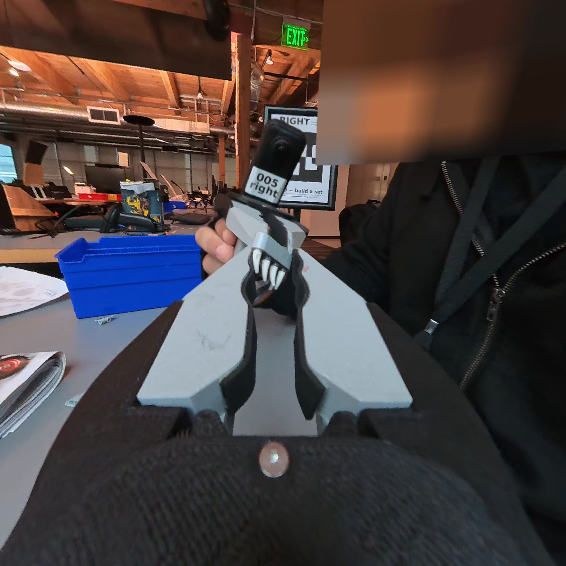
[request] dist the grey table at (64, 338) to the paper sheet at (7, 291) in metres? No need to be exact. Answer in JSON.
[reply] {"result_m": 0.26}
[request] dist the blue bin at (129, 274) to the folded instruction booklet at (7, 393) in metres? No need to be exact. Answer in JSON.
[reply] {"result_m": 0.22}
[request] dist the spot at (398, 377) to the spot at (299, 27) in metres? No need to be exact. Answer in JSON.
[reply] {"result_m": 4.66}
